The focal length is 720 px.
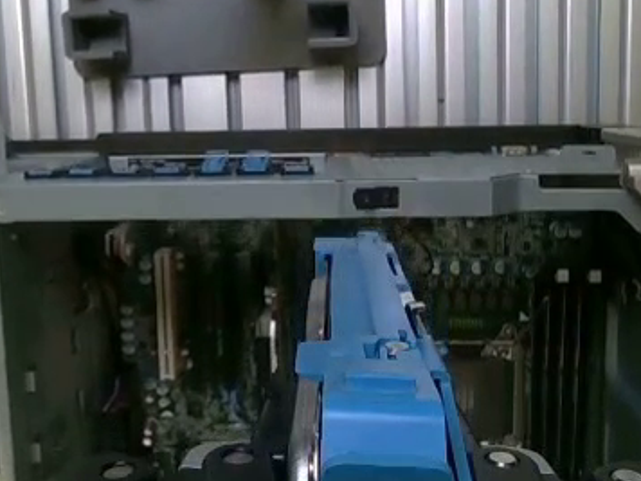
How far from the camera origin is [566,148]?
1.375ft

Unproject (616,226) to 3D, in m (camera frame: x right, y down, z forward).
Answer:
(0.186, -0.009, 0.452)

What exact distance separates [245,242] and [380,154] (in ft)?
0.348

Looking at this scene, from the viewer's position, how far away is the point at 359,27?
45.1 cm

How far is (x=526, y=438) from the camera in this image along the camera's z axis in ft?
1.621

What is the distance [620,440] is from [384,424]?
16.39 inches

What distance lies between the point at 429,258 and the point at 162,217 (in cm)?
21.1

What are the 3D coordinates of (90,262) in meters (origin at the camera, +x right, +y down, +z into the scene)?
(-0.141, 0.013, 0.437)

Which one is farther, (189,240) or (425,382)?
(189,240)

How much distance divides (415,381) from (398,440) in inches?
0.69

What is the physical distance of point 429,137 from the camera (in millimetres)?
452

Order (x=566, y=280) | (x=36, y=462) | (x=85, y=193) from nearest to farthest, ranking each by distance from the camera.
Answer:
(x=85, y=193) → (x=36, y=462) → (x=566, y=280)

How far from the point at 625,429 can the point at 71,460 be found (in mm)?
341

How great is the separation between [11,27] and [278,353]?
0.276 meters

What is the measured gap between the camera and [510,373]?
1.596 ft

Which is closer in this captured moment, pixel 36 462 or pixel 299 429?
pixel 299 429

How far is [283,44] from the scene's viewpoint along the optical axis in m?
0.456

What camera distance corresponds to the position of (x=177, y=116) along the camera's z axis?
469mm

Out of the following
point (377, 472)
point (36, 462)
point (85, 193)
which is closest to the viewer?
point (377, 472)

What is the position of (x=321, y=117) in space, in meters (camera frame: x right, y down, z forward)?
(0.000, -0.081, 0.467)

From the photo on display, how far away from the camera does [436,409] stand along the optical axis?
0.115 metres

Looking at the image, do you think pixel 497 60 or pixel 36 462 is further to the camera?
pixel 497 60

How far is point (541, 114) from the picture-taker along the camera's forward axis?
46.7 centimetres
